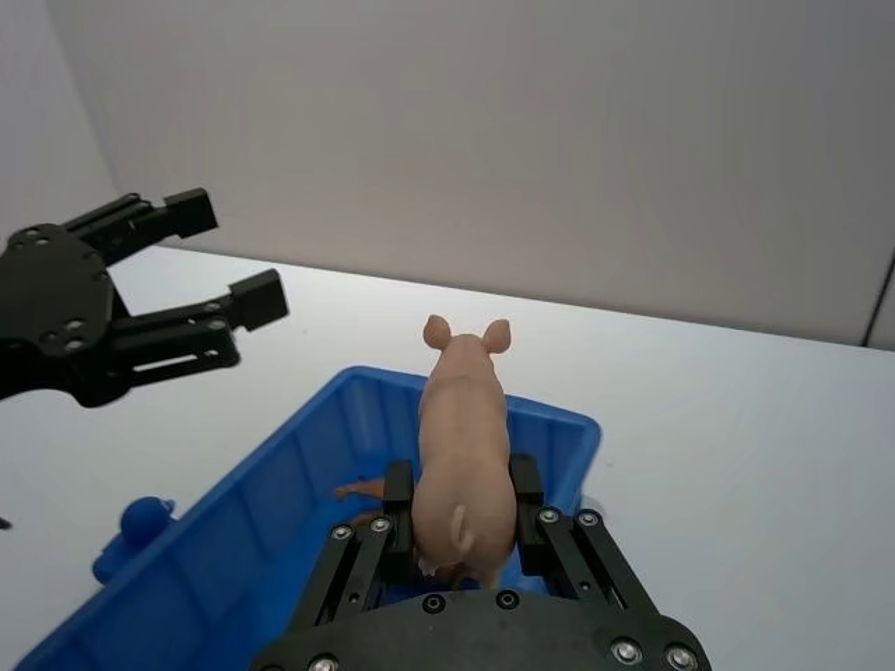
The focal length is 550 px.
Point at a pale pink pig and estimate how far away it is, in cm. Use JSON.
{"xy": [462, 446], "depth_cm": 15.2}
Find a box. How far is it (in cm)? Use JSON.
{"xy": [378, 420], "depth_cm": 39.3}
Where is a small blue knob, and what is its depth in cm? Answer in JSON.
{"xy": [141, 520], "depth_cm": 33.0}
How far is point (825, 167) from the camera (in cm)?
42.9
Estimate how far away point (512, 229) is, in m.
0.580
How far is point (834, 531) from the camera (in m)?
0.323
